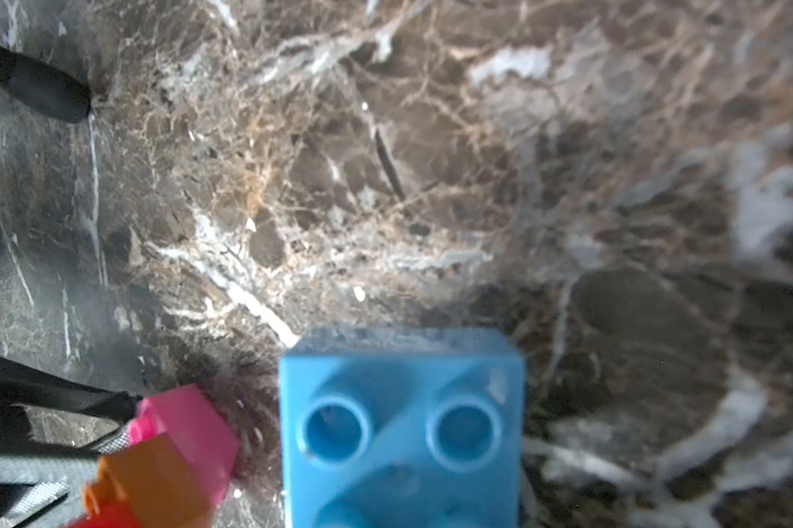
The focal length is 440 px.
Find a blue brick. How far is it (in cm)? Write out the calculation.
Position in the image: (400, 405)
Endpoints: (283, 462), (520, 462)
Apparent span = 520 - 283 = 237 px
Physical span ~ 3.6 cm
Depth = focal length * physical span / apparent span = 440 * 3.6 / 237 = 6.7 cm
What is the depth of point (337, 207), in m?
0.11
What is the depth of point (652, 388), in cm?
7.6
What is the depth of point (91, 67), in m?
0.18
